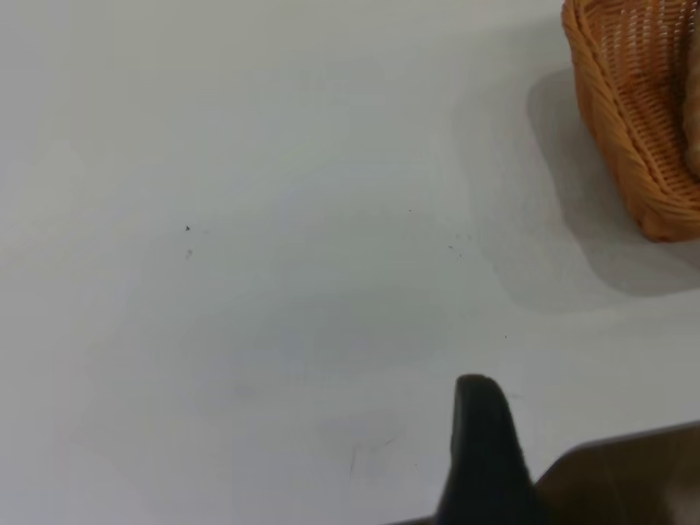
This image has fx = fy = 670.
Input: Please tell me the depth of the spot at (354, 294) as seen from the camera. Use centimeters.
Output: 43.9 cm.
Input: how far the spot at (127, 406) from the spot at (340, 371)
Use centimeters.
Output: 13.2 cm.
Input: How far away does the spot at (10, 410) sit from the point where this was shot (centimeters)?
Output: 41.8 cm.
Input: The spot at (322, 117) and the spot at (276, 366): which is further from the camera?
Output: The spot at (322, 117).
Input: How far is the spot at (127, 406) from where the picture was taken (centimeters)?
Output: 41.3 cm.
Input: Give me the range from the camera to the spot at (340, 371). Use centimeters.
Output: 41.2 cm.
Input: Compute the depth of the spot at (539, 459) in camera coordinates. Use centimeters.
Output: 37.5 cm.
